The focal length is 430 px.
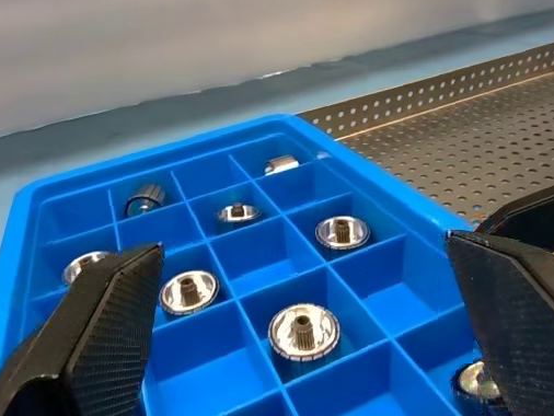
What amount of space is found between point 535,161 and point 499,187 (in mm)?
60

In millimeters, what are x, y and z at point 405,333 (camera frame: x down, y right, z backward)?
(54, 56, -190)

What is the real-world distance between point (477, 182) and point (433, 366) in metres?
0.205

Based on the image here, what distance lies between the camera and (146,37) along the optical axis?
56.4cm

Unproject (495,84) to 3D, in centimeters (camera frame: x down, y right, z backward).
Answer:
(-15.1, 26.6, -52.4)

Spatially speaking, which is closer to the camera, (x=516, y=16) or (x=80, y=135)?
(x=80, y=135)

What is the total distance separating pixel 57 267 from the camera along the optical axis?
0.279m

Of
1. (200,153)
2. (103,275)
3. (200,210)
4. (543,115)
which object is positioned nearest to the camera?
(103,275)

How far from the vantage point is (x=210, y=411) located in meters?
0.204

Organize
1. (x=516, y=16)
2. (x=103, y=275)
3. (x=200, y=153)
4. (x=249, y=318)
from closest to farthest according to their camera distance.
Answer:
(x=103, y=275)
(x=249, y=318)
(x=200, y=153)
(x=516, y=16)

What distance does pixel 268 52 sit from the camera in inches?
25.26

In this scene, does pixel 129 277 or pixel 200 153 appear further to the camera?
pixel 200 153

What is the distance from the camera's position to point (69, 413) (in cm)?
6.2

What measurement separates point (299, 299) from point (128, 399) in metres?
0.158

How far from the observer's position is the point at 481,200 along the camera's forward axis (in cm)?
33.9

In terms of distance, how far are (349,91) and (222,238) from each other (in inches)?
14.86

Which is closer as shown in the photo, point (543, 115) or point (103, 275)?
point (103, 275)

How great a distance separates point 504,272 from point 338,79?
1.851 feet

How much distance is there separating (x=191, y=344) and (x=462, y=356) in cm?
13.4

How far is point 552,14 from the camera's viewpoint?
0.781m

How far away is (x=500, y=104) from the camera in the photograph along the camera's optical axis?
49.1 centimetres

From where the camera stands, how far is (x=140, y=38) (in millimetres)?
562

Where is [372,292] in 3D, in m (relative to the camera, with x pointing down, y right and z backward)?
(0.050, 0.056, -0.257)
